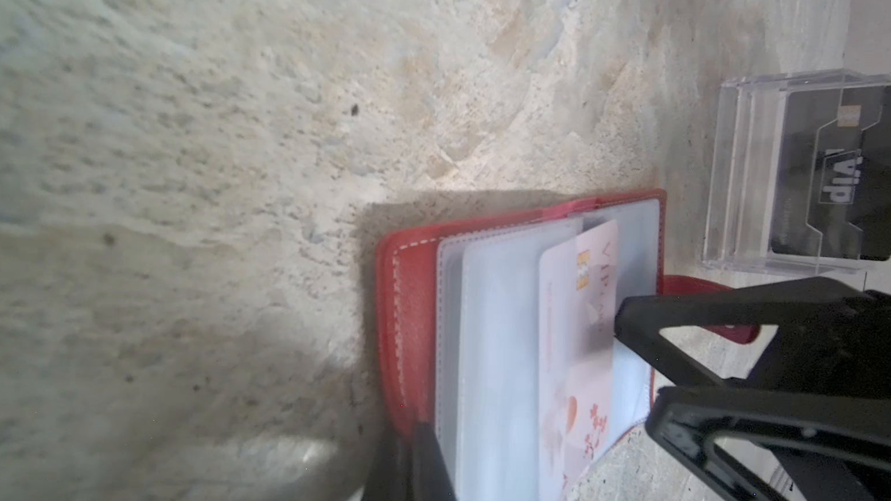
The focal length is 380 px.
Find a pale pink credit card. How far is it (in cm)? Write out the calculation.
Location: (576, 332)
Edges: (572, 481), (578, 234)
Size in the image = √((578 - 572)² + (481 - 234)²) = 247 px
Physical size ≈ 8.8 cm
Depth = focal length × physical size / size in the image = 380 × 8.8 / 247 = 13.5 cm
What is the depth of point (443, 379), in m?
0.10
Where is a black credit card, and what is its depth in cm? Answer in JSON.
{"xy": [839, 172], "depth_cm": 21.9}
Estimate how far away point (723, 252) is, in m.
0.24
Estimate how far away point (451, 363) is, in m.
0.10
